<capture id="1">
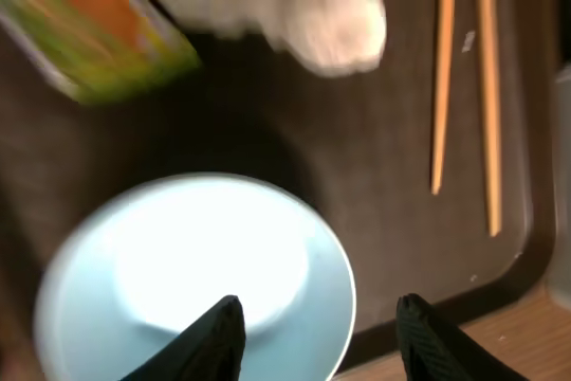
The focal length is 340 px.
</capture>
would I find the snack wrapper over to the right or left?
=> left
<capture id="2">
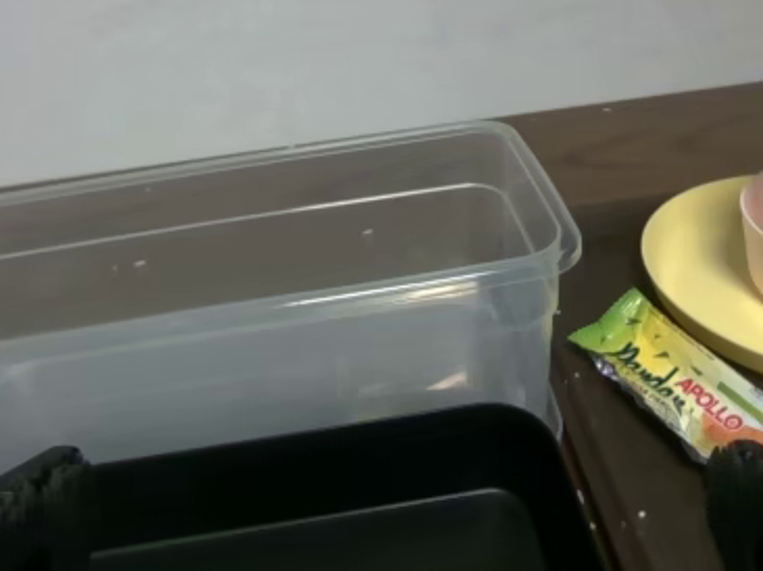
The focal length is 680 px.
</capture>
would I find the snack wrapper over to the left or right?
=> right
